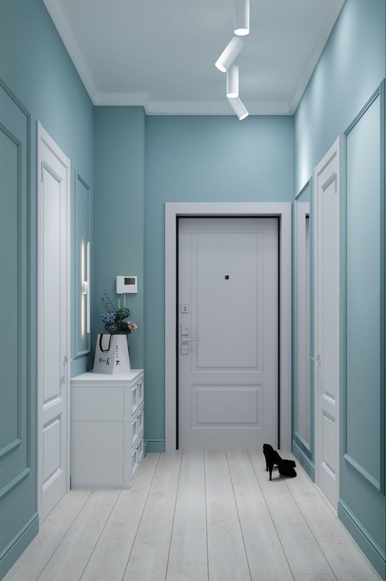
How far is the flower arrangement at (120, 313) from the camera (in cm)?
420.7
